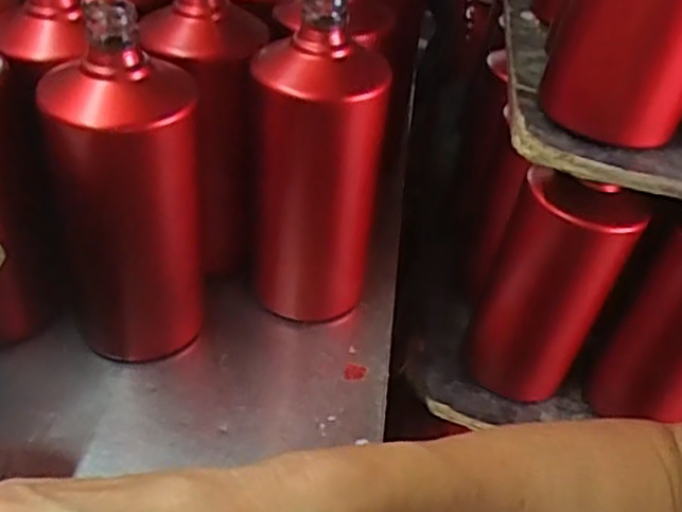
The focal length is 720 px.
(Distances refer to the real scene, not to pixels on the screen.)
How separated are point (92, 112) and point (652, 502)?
0.307m

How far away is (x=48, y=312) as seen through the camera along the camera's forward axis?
0.432 m

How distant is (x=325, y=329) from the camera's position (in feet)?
1.574

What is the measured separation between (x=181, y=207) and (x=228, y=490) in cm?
23.3

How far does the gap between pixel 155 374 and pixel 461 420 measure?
225mm

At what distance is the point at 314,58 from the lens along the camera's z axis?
39.2 centimetres

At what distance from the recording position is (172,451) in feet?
1.300

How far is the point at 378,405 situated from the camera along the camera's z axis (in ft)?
1.409

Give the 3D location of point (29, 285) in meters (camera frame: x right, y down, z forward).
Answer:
(-0.186, 0.018, 0.425)

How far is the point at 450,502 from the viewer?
238mm

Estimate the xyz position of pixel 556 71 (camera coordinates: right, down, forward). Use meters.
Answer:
(0.156, -0.134, 0.527)

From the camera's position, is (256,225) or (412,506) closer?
(412,506)

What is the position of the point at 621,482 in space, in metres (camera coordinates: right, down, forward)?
(0.109, 0.089, 0.282)

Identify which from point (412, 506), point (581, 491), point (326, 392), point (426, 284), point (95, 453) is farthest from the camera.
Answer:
point (426, 284)

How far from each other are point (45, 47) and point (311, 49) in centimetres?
15.3

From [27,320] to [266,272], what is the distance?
15.1 centimetres

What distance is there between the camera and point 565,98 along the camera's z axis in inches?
22.35

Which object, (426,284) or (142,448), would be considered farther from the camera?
(426,284)

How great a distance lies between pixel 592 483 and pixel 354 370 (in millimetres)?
198

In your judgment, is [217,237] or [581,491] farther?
[217,237]

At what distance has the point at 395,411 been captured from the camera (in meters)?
0.577

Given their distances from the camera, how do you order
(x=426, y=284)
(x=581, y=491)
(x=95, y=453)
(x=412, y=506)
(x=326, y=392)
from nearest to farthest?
(x=412, y=506)
(x=581, y=491)
(x=95, y=453)
(x=326, y=392)
(x=426, y=284)

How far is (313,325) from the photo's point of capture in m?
0.478
